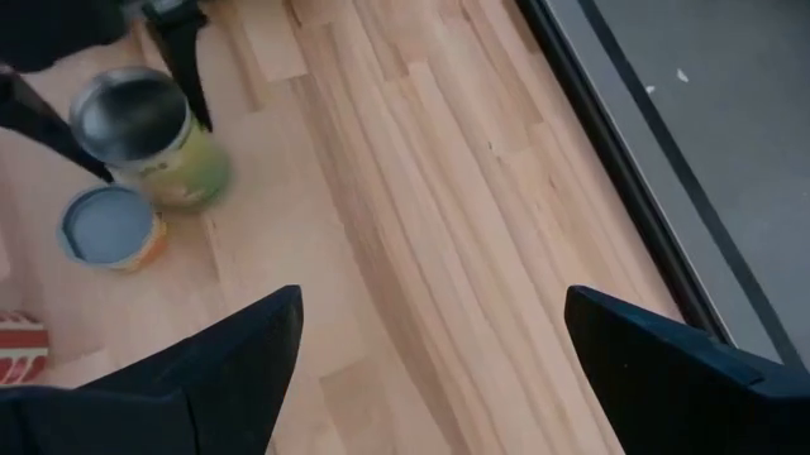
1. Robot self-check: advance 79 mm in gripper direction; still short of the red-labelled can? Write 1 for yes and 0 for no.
1
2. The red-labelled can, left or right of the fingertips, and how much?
277 mm left
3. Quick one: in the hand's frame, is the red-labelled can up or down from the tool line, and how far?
113 mm down
